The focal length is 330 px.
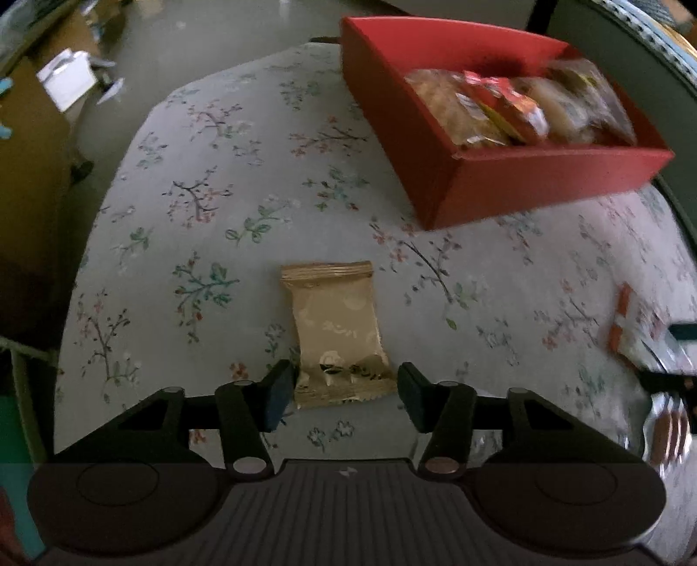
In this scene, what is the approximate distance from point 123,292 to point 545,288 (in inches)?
11.17

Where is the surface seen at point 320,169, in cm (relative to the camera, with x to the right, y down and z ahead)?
(-1.9, -8.8, 21.7)

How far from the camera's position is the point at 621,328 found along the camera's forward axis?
0.174 metres

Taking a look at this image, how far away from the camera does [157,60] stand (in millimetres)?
726

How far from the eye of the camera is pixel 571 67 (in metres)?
0.186

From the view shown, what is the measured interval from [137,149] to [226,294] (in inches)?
7.35

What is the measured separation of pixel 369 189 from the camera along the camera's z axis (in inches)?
8.33

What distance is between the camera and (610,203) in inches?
8.72

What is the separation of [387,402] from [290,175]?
0.530 ft

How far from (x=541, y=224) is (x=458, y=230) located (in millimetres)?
73

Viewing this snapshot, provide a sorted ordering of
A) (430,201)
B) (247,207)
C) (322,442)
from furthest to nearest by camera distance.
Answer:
(247,207)
(430,201)
(322,442)

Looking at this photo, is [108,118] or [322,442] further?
[108,118]

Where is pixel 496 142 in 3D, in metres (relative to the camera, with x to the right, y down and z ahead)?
(0.107, -0.109, 0.198)

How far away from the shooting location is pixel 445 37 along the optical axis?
8.59 inches

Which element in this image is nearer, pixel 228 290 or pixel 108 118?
pixel 228 290

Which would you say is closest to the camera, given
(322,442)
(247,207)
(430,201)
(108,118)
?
(322,442)

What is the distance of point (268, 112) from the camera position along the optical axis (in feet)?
0.795

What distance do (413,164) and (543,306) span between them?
4.84 inches

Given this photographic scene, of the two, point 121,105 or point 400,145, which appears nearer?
point 400,145

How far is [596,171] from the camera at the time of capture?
0.176m

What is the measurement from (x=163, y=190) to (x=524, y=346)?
274mm

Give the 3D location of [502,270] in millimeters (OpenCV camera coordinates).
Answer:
(100, -16, 193)

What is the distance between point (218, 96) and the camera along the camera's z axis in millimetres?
255
